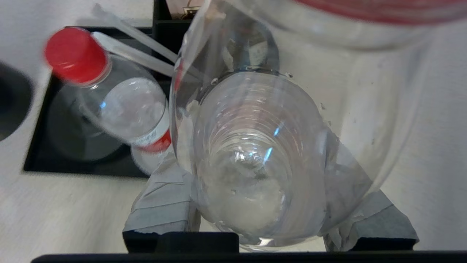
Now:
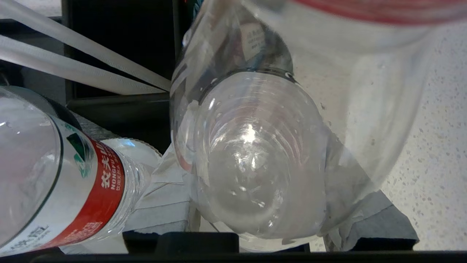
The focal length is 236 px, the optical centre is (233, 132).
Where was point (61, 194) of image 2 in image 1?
[161, 121]
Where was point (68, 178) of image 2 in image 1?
[164, 116]
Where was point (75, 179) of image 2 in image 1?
[165, 117]
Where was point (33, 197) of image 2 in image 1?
[153, 120]
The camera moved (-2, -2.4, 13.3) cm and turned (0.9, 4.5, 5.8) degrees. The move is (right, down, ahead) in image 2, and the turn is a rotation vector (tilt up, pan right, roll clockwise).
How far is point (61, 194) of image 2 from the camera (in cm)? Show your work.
Match in image 1: (161, 121)
Lens distortion: small
Corrected for the turn = (161, 121) rotated by (-0.9, -4.5, -5.8) degrees = (140, 133)
Parallax in x = 140 - 61 = 79 px
Pixels from centre = 140 - 233 = -93 px
Depth = (focal length · move right - pixels from centre · move ahead) / parallax = (236 · (-2) - (-93) · 13.3) / 79 = (-472 - (-1236.9)) / 79 = 764.9 / 79 = 9.7 cm
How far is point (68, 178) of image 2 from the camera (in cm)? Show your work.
Match in image 1: (164, 116)
Lens distortion: small
Corrected for the turn = (164, 116) rotated by (-0.9, -4.5, -5.8) degrees = (142, 128)
Parallax in x = 142 - 68 = 74 px
Pixels from centre = 142 - 233 = -91 px
Depth = (focal length · move right - pixels from centre · move ahead) / parallax = (236 · (-2) - (-91) · 13.3) / 74 = (-472 - (-1210.3)) / 74 = 738.3 / 74 = 10.0 cm
